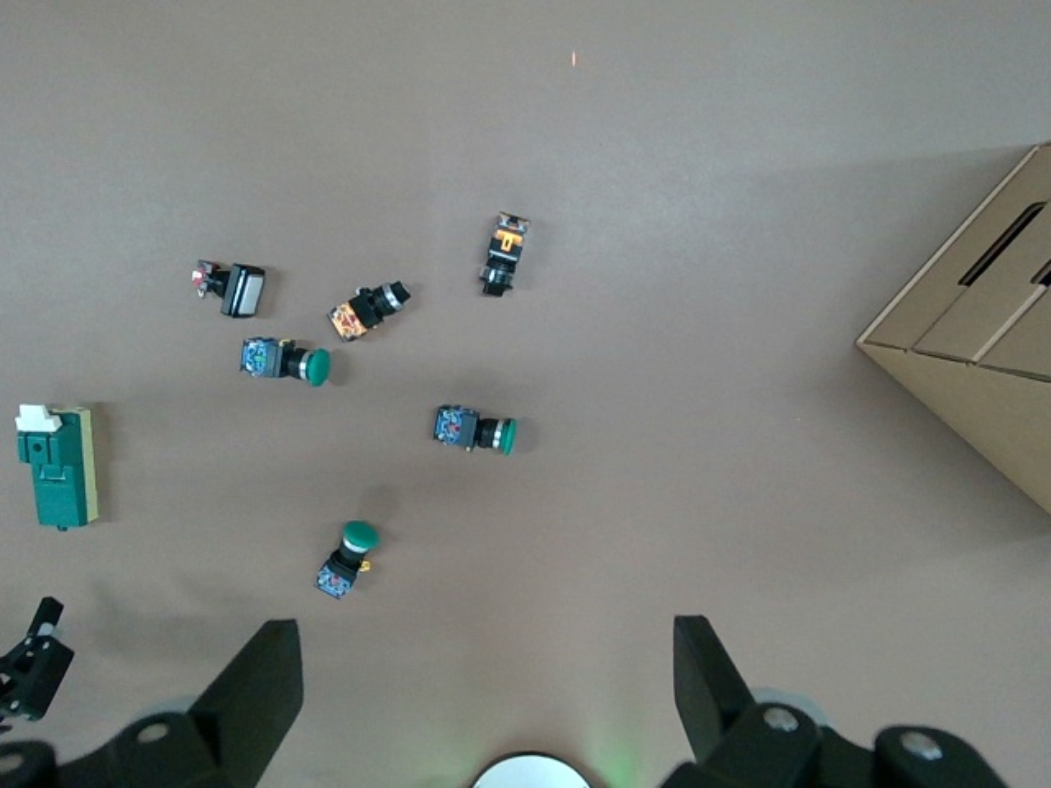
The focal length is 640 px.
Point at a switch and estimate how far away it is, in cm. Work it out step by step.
Pixel: (55, 467)
Edge pixels: (52, 408), (61, 530)
Span in the image = sqrt((61 - 52)^2 + (530 - 408)^2) = 122 px
True span: about 12.8 cm
Distance from the camera = focal length * true span / span in the image = 640 * 12.8 / 122 = 67.1 cm
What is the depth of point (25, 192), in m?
0.618
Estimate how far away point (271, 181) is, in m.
0.612
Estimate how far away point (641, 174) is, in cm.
60.4
